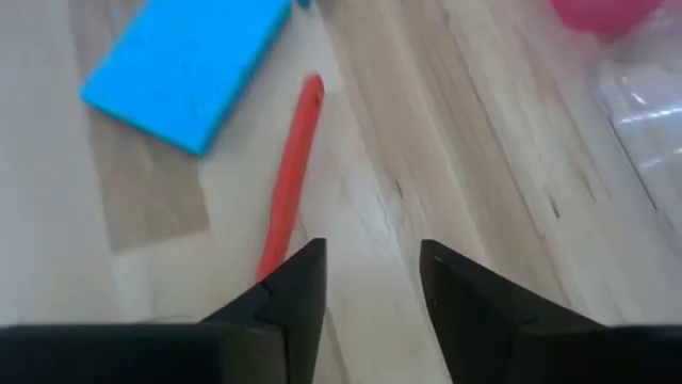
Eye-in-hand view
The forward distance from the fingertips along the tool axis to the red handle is 3 inches.
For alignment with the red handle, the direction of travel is left.
